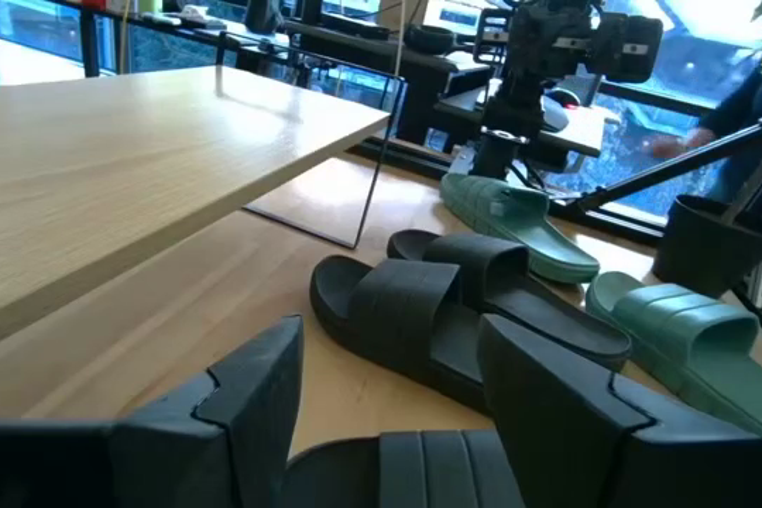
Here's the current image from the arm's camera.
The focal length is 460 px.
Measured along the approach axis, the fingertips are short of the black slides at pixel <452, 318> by 24.8 centimetres.
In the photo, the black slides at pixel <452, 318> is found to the right of the gripper.
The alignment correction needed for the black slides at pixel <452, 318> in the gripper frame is 8.2 centimetres to the right and 12.3 centimetres down.
